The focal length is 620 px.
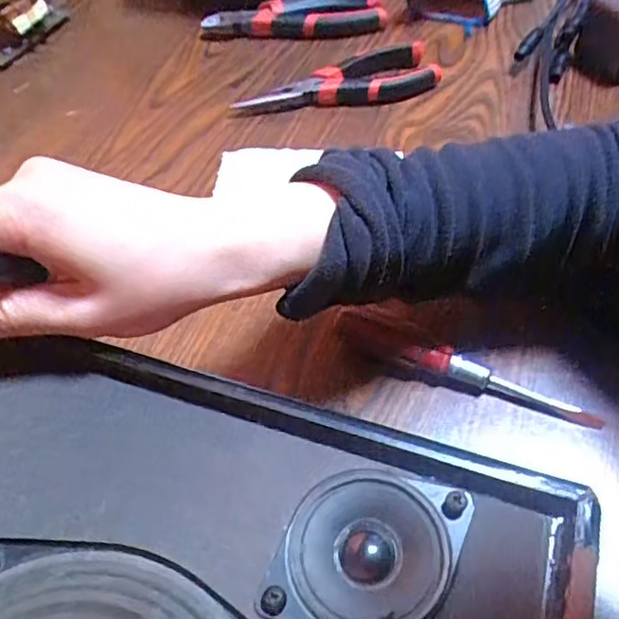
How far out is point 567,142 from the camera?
0.282 meters

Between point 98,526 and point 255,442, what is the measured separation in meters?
0.058

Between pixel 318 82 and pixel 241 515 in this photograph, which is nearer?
pixel 241 515

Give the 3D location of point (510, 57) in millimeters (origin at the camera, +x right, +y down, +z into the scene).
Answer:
(164, -206, 503)

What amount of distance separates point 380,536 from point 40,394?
13.7 centimetres

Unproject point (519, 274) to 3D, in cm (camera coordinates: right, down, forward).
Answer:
(9.9, -1.7, 29.0)

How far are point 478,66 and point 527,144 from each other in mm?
224

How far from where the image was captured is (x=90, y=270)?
0.211m

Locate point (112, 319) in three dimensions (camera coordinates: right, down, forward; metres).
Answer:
(-0.071, 0.004, 0.221)

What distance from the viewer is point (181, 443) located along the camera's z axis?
22.1 cm

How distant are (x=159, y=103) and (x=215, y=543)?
1.223 feet

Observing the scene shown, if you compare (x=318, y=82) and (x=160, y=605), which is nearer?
(x=160, y=605)

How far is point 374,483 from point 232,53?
437mm

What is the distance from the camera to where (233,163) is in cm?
45.9

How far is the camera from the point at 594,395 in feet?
1.032

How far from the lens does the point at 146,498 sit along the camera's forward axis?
20.9 cm

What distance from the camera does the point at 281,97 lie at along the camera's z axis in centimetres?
46.2

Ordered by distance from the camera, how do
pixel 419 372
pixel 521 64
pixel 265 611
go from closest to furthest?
pixel 265 611
pixel 419 372
pixel 521 64

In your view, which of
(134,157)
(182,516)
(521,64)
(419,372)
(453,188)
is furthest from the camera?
(134,157)

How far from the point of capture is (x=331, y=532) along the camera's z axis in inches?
7.93

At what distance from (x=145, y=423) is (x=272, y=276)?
7.3 cm

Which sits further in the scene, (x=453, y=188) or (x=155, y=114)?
(x=155, y=114)

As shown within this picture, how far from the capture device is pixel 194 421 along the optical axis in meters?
0.225
